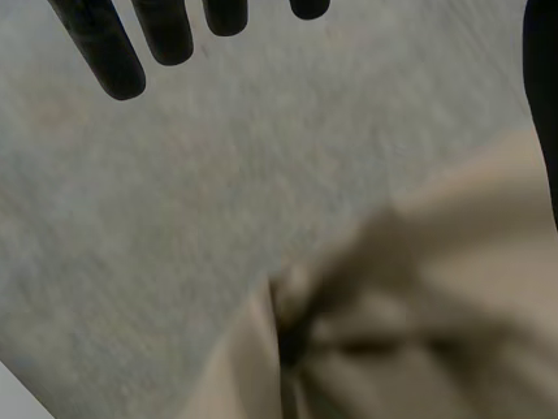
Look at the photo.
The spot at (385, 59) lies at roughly 51.9 cm from the camera.
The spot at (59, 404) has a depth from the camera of 49.2 cm.
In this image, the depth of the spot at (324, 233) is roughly 51.5 cm.
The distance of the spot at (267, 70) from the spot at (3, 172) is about 26.0 cm.
